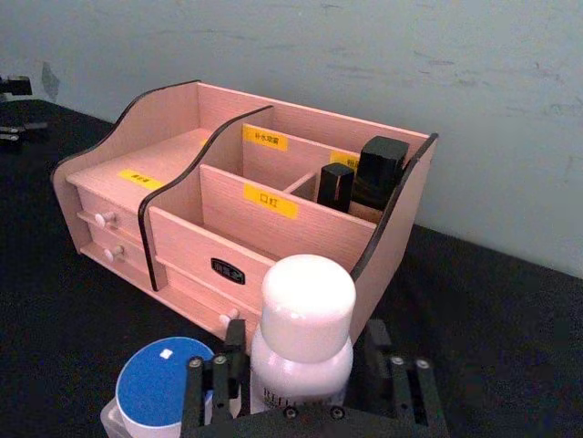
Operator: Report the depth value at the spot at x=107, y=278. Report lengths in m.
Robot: Approximately 0.331 m.
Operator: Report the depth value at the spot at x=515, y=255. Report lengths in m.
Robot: Approximately 0.407 m.
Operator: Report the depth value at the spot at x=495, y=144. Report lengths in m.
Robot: Approximately 0.366 m.
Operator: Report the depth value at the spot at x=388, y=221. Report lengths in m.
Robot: Approximately 0.232 m.
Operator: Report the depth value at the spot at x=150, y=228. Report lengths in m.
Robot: Approximately 0.279 m.
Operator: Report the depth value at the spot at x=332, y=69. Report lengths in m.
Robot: Approximately 0.420 m.
